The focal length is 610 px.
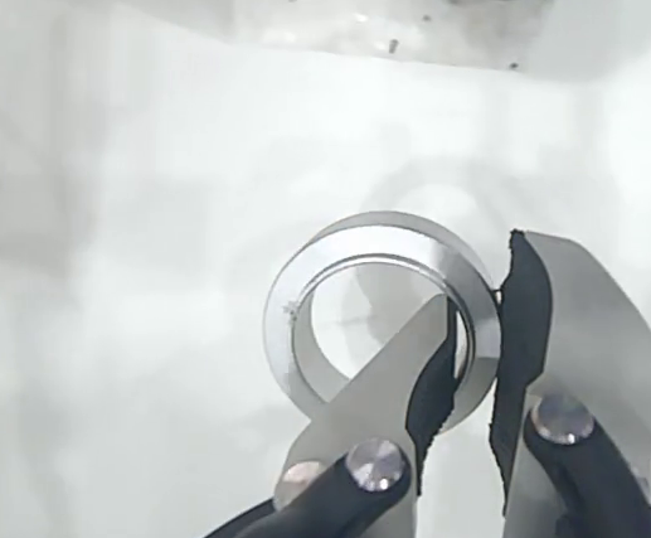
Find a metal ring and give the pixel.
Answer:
(369,237)

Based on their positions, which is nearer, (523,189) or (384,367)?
(384,367)

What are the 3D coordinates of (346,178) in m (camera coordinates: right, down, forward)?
(0.006, -0.026, 0.180)

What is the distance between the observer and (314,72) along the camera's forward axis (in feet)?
0.587

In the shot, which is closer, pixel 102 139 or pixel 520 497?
pixel 520 497

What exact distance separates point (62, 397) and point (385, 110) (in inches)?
5.42

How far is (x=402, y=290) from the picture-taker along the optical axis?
0.592 feet

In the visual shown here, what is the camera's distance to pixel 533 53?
16.3 centimetres

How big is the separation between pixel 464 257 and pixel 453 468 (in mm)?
93

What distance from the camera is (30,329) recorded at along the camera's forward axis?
8.28 inches

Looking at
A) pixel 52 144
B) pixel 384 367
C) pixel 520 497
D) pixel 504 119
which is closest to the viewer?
pixel 520 497

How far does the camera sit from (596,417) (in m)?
0.085

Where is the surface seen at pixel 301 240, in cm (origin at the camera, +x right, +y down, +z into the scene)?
(-0.8, -0.8, 18.5)

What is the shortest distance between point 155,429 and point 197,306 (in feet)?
0.140

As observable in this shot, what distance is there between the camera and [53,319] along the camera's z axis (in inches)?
8.19

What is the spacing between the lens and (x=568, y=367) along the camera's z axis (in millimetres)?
90

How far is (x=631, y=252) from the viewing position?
0.161 m

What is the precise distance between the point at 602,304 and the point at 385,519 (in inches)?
1.99
